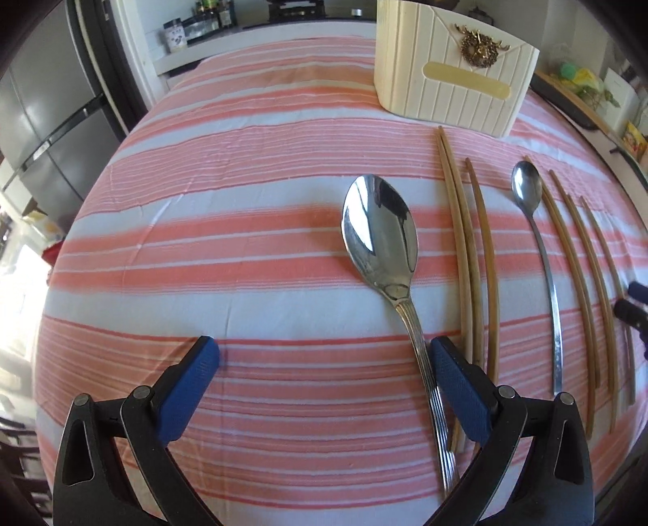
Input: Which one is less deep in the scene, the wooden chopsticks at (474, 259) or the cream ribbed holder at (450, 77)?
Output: The wooden chopsticks.
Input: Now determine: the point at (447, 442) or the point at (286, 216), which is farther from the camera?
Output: Farther: the point at (286, 216)
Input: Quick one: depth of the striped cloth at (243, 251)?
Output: It's 13.6cm away.
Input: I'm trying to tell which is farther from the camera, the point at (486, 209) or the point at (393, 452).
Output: The point at (486, 209), I'd say.
